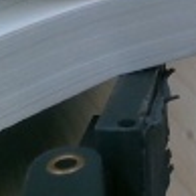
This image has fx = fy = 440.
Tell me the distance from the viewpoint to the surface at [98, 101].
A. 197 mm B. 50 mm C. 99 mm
A
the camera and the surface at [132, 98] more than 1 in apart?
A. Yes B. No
A
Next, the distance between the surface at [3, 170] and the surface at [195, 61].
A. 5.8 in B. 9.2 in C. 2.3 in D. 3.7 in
D
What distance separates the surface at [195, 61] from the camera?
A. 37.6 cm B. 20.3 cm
B
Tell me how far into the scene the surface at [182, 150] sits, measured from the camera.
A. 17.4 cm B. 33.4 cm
A
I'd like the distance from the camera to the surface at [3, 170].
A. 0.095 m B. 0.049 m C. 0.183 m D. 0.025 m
C
